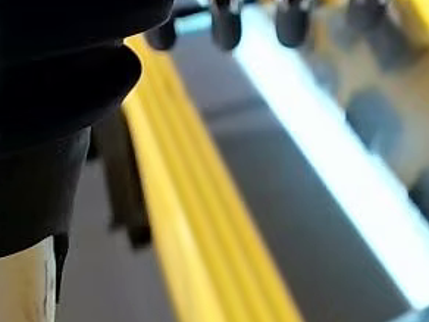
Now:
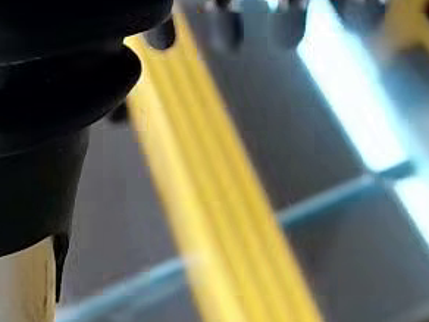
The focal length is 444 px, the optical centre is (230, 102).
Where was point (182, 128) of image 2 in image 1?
[208, 239]
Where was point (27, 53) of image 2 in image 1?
on the gripper
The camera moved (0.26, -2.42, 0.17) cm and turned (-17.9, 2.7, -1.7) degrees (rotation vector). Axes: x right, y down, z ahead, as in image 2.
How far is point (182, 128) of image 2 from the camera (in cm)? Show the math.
In image 1: (208, 239)
Lens distortion: small
With the camera's turn undone = (208, 239) rotated by (17.9, -2.7, 1.7) degrees = (186, 95)
Shift in y = 95 − 128 = -33 px
Pixels from centre = 95 − 102 = -7 px
Depth = (focal length × move down − pixels from centre × move ahead) / shift = (444 × (-2.42) − (-7) × 0.17) / (-33) = (-1074.48 − (-1.19)) / (-33) = -1073.29 / (-33) = 32.5 cm
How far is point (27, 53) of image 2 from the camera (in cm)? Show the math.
In image 1: it moves with the camera, so can't triangulate
Depth ≈ 5.1 cm
